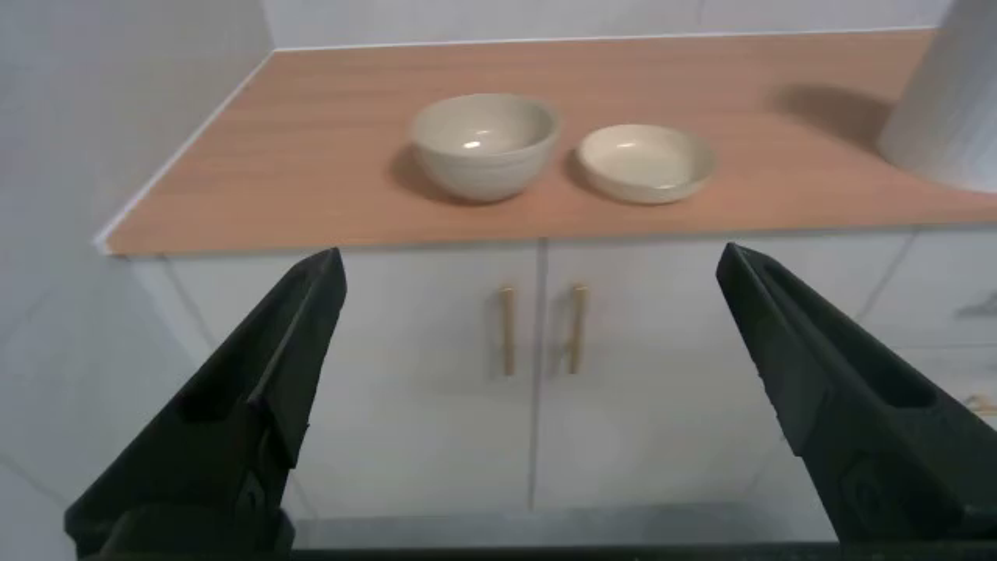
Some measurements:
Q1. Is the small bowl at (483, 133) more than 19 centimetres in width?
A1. no

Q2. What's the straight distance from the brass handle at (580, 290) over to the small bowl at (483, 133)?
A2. The distance is about 20.6 centimetres.

